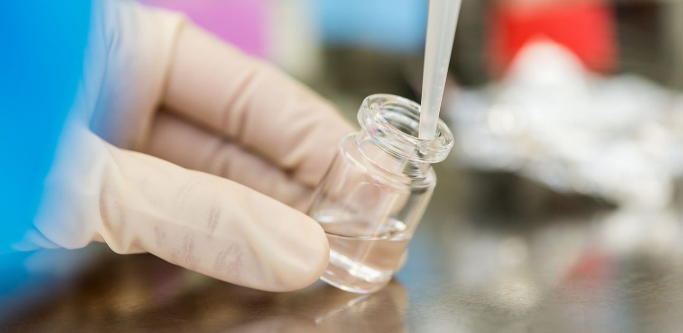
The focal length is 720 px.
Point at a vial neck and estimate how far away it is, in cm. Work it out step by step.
Location: (389, 155)
Endpoints: (355, 138), (423, 174)
Size in pixels = √((423 − 355)² + (174 − 138)²) = 77 px
True size ≈ 1.5 cm
Depth = focal length × true size / size in pixels = 720 × 1.5 / 77 = 14.0 cm
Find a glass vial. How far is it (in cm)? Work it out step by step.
Location: (377, 192)
Endpoints: (346, 289), (406, 99)
Size in pixels = √((406 − 346)² + (289 − 99)²) = 199 px
True size ≈ 4.1 cm
Depth = focal length × true size / size in pixels = 720 × 4.1 / 199 = 14.8 cm
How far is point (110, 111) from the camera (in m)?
0.176
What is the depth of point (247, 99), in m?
0.177
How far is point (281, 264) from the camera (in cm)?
13.3
